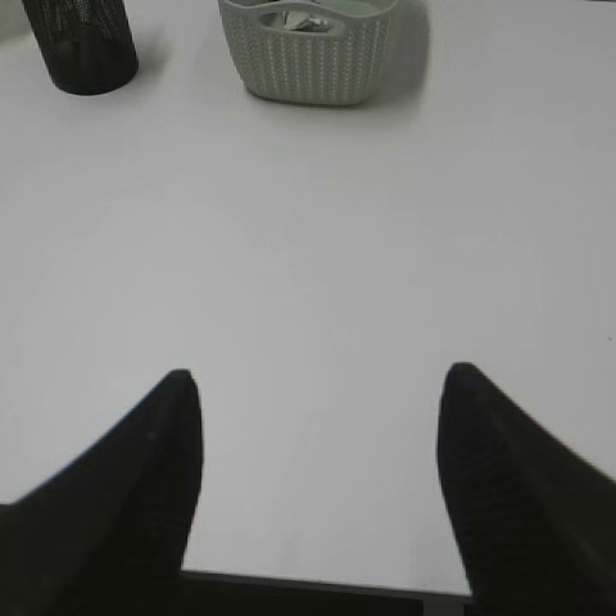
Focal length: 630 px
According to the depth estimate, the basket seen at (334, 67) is 19.5 inches from the camera.
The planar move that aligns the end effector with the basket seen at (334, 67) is 0.6 inches to the right and 0.9 inches up.
